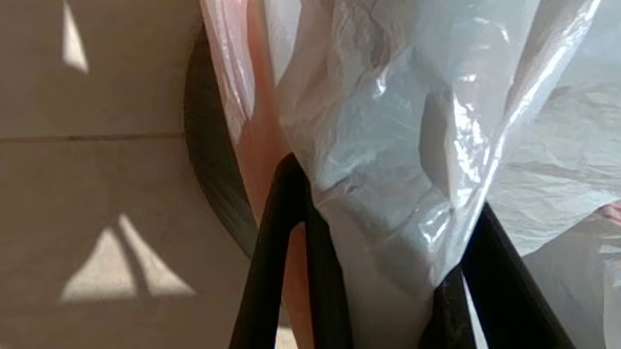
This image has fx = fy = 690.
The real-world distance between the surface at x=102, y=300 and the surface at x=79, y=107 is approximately 111 mm.
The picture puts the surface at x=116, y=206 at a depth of 382 mm.
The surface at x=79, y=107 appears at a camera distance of 366 mm.
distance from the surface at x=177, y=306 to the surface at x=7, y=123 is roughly 140 mm
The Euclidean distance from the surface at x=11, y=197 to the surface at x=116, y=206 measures 55 mm.
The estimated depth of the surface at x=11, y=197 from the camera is 365 mm.
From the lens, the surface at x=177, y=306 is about 404 mm away.
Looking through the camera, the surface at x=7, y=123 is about 358 mm away.
